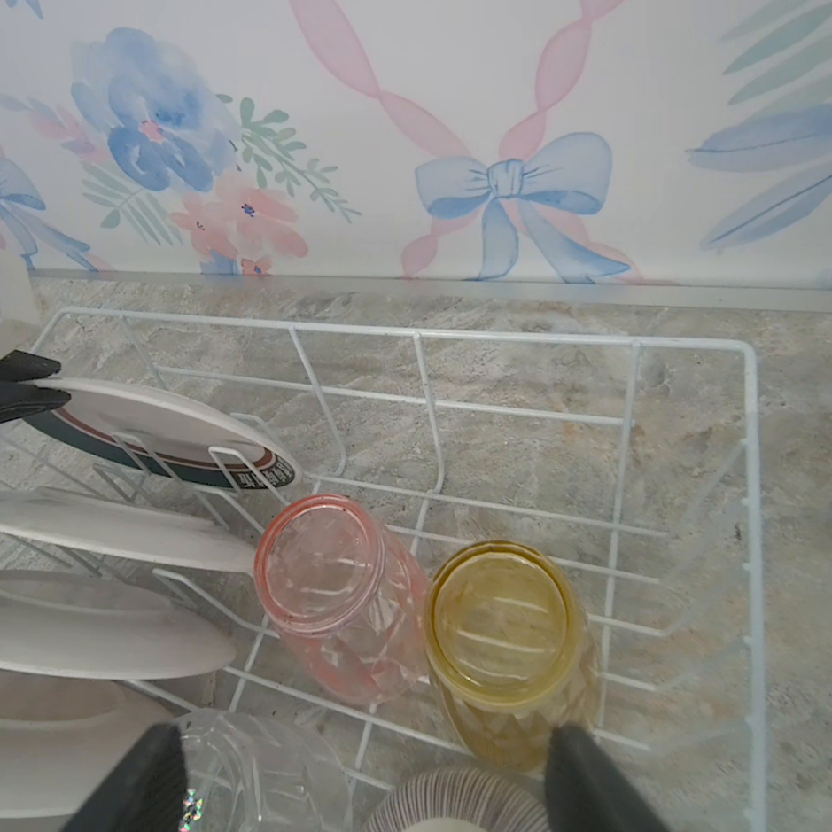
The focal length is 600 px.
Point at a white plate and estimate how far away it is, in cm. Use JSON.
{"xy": [33, 622], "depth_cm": 27.2}
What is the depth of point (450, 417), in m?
0.433
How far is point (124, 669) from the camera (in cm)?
26.4
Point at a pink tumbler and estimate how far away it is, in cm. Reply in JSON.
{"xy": [340, 581], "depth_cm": 26.9}
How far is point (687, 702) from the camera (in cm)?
29.8
